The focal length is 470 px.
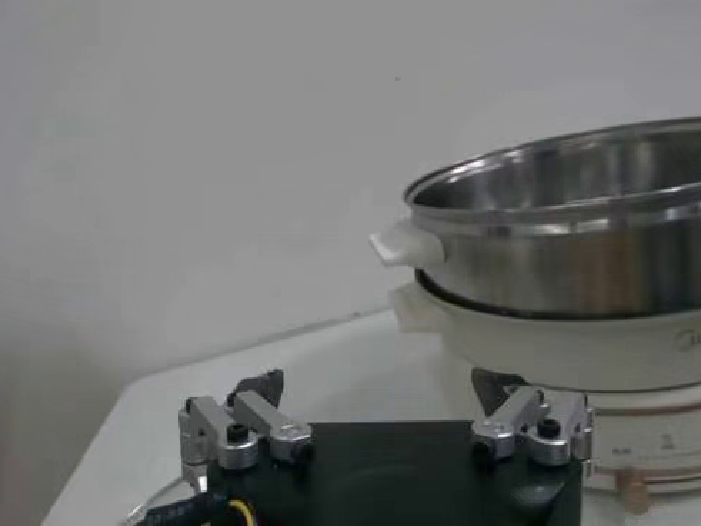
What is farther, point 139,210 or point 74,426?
point 74,426

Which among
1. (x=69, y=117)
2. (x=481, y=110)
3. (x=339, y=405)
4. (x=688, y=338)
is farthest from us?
(x=481, y=110)

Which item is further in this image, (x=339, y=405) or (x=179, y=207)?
(x=179, y=207)

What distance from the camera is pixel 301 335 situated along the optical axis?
705mm

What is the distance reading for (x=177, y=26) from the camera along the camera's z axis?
584mm

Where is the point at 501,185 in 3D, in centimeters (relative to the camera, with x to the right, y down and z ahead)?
(15.5, -8.0, 48.0)

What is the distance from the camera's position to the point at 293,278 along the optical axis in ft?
2.28

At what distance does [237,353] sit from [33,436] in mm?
346

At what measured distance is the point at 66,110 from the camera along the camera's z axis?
0.59m

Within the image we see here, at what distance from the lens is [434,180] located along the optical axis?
0.45m

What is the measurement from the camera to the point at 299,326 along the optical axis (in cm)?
71.7

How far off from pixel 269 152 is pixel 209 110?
0.09 meters

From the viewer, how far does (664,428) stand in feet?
0.94

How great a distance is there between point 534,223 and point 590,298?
55 mm

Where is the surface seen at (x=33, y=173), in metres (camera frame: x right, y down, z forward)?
(-0.413, -0.116, 0.610)

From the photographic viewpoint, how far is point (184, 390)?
62.1 cm

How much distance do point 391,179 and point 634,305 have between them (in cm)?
44.7

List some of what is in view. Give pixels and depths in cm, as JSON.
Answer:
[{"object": "pot", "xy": [606, 215], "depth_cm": 25.4}]
